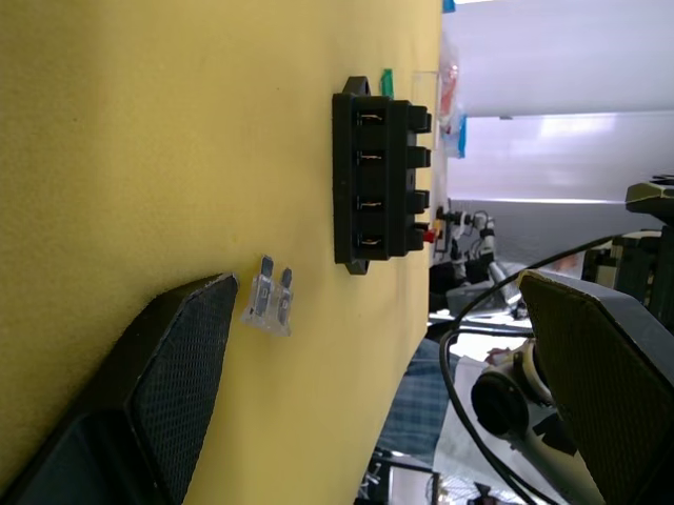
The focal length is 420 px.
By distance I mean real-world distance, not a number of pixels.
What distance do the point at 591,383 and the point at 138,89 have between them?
0.310 ft

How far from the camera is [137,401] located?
0.189ft

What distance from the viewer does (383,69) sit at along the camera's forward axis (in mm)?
236

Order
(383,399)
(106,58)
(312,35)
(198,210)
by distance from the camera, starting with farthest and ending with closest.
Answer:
1. (383,399)
2. (312,35)
3. (198,210)
4. (106,58)

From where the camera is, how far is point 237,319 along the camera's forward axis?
102 mm

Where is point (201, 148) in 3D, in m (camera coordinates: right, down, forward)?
(-0.028, -0.022, 0.088)

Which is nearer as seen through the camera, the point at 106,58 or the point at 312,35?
the point at 106,58

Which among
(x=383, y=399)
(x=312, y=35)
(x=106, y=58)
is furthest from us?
(x=383, y=399)

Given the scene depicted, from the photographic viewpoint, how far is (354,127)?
15.9 centimetres

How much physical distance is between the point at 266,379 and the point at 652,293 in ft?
0.605

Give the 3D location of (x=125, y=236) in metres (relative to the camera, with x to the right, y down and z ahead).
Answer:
(-0.036, -0.002, 0.071)

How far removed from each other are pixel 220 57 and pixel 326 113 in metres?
0.068

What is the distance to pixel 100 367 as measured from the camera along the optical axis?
0.206 feet

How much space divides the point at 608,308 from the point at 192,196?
0.082 meters

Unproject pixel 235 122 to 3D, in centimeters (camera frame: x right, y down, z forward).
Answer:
(-2.4, -3.0, 9.8)

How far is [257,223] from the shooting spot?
110 mm

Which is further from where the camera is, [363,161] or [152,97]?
[363,161]

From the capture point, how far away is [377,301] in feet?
0.820

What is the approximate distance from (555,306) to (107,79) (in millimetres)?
93

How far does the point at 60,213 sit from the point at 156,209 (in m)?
0.019

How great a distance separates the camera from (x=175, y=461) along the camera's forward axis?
66 millimetres

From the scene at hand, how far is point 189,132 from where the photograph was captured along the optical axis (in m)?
0.084
